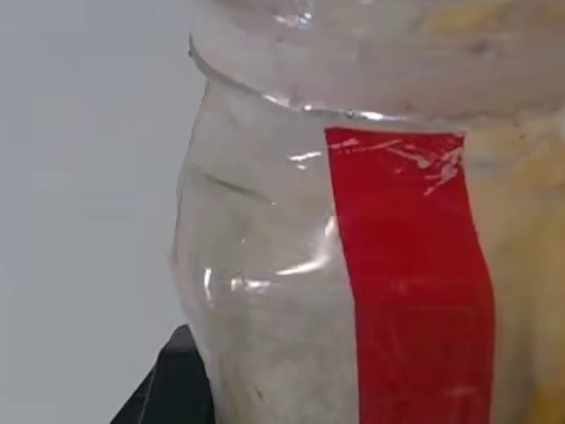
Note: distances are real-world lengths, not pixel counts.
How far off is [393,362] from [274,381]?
1.2cm

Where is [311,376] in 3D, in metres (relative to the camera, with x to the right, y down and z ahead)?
(0.003, 0.015, 0.061)

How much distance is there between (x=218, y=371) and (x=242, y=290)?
0.010 metres

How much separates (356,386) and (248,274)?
1.4 centimetres

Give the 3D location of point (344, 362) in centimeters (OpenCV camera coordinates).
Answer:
(0.6, 1.4, 5.9)

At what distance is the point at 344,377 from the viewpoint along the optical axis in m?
0.060

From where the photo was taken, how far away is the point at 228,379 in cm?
6.4

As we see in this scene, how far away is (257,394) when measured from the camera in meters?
0.064

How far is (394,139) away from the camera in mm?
63

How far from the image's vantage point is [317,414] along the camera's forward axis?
0.204 ft

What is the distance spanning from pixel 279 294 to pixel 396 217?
0.042 ft

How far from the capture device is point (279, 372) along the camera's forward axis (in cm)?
6.2

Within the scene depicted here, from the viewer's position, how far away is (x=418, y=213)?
0.196 ft

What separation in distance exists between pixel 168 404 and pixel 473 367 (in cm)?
3.1

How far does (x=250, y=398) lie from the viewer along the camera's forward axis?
0.064 metres

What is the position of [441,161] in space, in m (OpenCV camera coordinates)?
(0.015, -0.005, 0.062)

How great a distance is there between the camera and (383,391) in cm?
6.0
